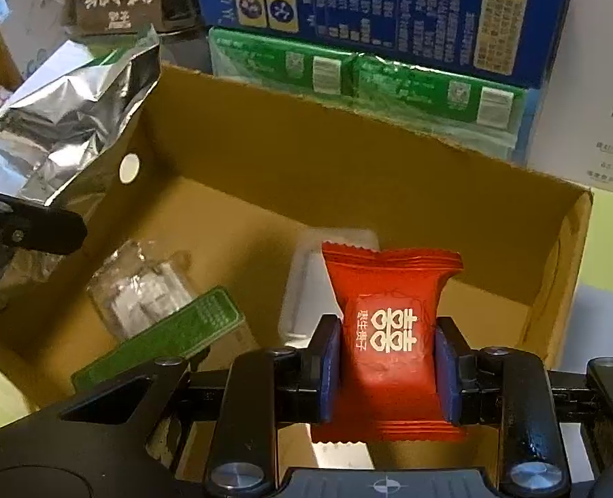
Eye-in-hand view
How far back from the lens is the point at column 204, row 256? Tell me briefly.
Answer: It's roughly 390 millimetres from the lens.
I'd like the distance from the camera to the point at column 35, row 80. Tell me briefly.
Answer: I'd estimate 561 millimetres.
Camera distance of the point at column 351, row 356? Tell me briefly.
Answer: Maybe 134 millimetres.
Quick one: the point at column 344, row 352 or the point at column 64, row 212, which is farther out from the camera? Tell me briefly.
Answer: The farther one is the point at column 64, row 212.
which is nearer, the point at column 445, row 32 or the point at column 519, row 190
Tell me briefly.
Answer: I'd say the point at column 519, row 190.
How far apart are the point at column 35, row 80 and the point at column 445, row 32 in real space, point to point? Tell me briefly.
Answer: The distance is about 512 millimetres.
